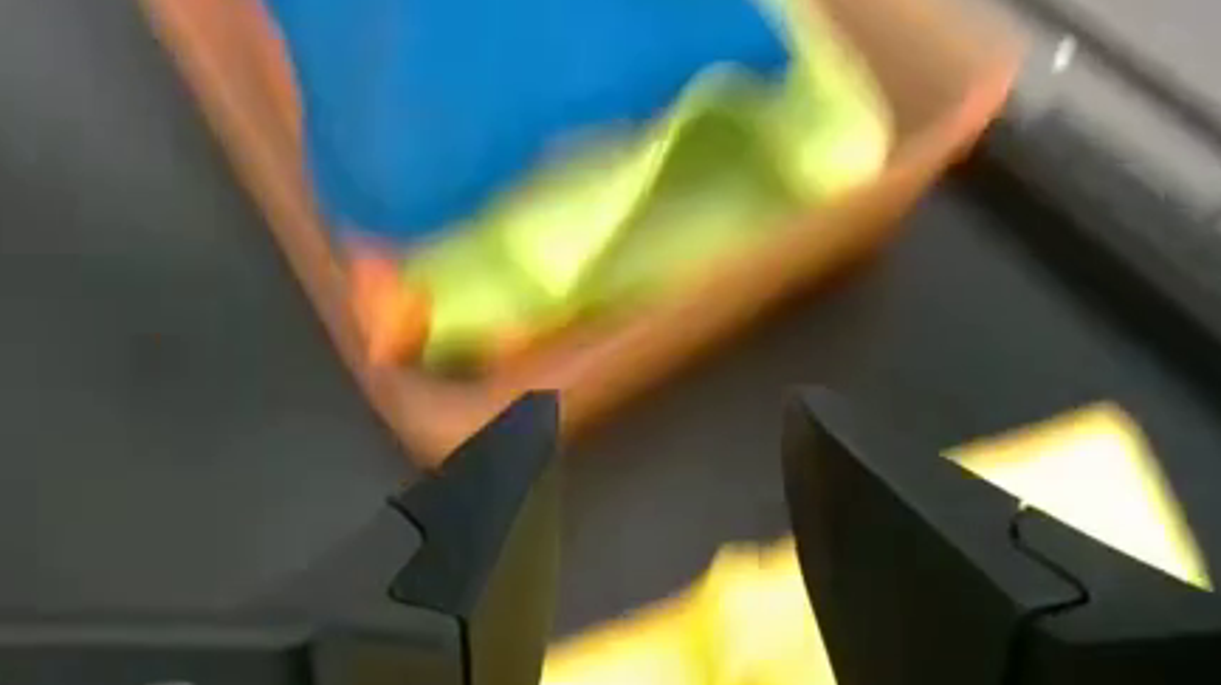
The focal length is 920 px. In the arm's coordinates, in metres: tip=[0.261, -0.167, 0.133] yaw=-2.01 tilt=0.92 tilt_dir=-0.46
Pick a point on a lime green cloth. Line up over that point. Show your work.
Lime green cloth: pixel (649, 212)
Where the gripper would land: (603, 641)
Error right in the picture: about 0.010 m
Error up in the picture: about 0.101 m
Picture right, in the arm's axes = (cos(yaw), sin(yaw)) = (cos(-2.01), sin(-2.01)) = (-0.425, -0.905)
Picture up, in the arm's axes = (-sin(yaw), cos(yaw)) = (0.905, -0.425)
Move = error right * picture right + error up * picture up = 0.010 * (-0.425, -0.905) + 0.101 * (0.905, -0.425) = (0.087, -0.052) m
New position = tip + move = (0.261, -0.167) + (0.087, -0.052) = (0.348, -0.219) m
Distance to move = sqrt(0.087^2 + (-0.052)^2) = 0.101 m
Lined up before the move (within 0.02 m)? 0.101 >= 0.02, so no
